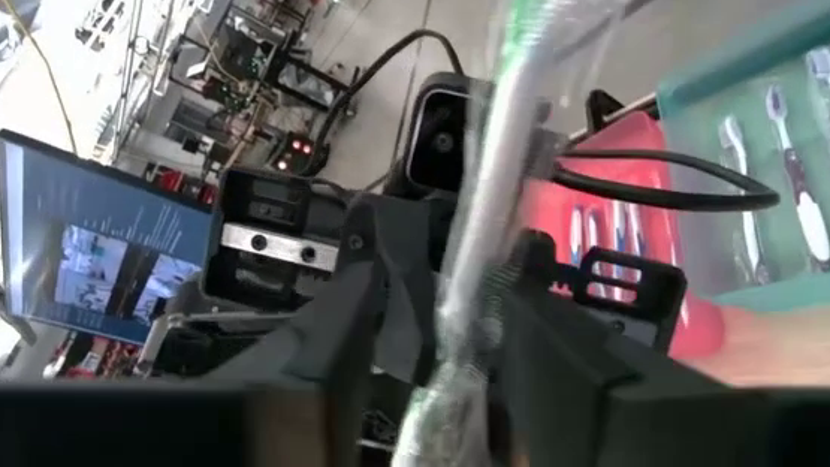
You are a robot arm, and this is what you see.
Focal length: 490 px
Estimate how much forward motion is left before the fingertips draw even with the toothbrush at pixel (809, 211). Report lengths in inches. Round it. About 11 inches
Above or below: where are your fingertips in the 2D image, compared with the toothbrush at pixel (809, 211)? Below
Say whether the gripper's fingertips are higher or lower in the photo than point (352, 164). Lower
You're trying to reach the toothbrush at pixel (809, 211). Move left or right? Right
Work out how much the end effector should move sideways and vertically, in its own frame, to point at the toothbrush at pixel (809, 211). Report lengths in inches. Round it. Right 13 inches / down 4 inches
